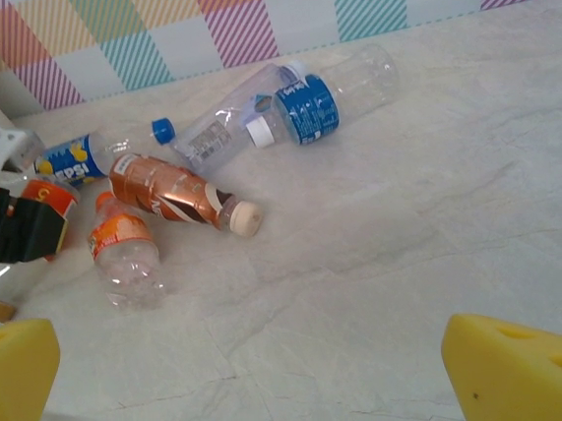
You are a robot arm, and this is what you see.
- Would a person facing the camera see the brown bottle at x=166, y=190 to the right of the blue-labelled bottle at x=309, y=108?
- Yes
- From the point of view of a person staring straight into this camera, is the brown bottle at x=166, y=190 toward their left or right?
- Right
- If this image were a map with north pointing down, which of the brown bottle at x=166, y=190 or the blue-labelled bottle at x=309, y=108 would lie further north?
- The brown bottle
